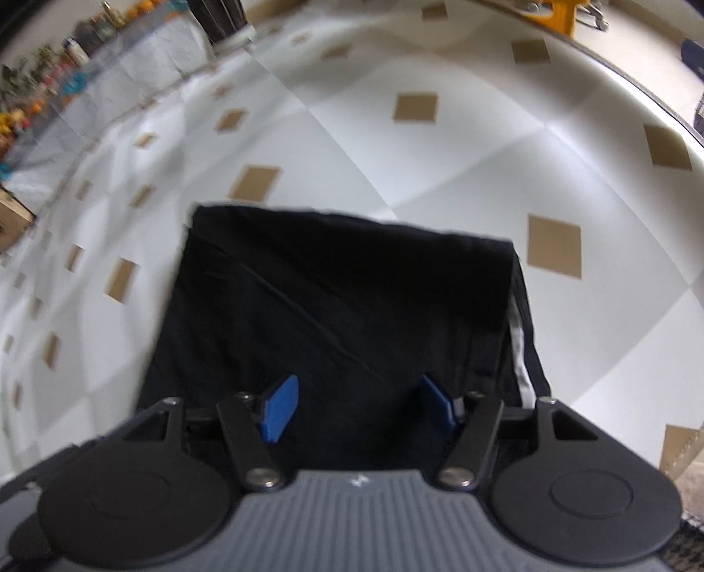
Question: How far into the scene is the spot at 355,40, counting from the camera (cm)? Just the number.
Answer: 35.2

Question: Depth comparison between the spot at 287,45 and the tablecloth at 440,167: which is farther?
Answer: spot at 287,45

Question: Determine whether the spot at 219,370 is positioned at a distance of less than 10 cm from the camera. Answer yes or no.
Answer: no

